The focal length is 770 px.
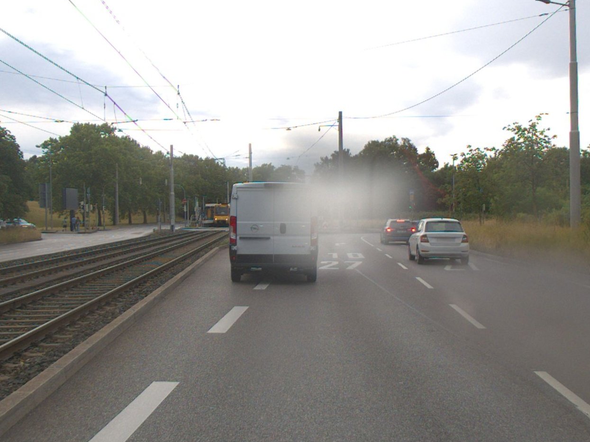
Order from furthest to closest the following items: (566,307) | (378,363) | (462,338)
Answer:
(566,307) → (462,338) → (378,363)

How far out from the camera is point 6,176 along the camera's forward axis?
5571cm

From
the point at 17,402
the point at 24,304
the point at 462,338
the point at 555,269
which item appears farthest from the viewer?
the point at 555,269

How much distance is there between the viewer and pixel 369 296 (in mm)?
13717

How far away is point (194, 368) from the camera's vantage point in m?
7.36

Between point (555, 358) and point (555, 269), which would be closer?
point (555, 358)

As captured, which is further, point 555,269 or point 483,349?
point 555,269

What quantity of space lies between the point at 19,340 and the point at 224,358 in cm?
274

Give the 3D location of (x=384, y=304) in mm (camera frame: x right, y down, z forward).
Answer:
(1454, 1299, 12539)

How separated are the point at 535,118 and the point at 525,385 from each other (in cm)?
3677

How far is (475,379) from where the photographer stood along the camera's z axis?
6.91 metres

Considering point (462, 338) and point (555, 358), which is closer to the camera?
point (555, 358)

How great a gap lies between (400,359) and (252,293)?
650 centimetres

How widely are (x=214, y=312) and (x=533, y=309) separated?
4954 mm

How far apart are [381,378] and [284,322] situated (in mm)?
3553

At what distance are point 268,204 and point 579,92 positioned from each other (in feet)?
77.4

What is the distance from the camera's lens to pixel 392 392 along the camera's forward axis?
640 centimetres

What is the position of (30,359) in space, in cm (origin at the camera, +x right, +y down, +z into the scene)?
(-251, 125, 725)

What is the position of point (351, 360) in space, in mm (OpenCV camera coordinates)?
(566, 1337, 7712)

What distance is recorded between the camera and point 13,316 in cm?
1181

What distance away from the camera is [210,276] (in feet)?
58.2

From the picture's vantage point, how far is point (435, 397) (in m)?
6.19

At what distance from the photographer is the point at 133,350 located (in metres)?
8.34
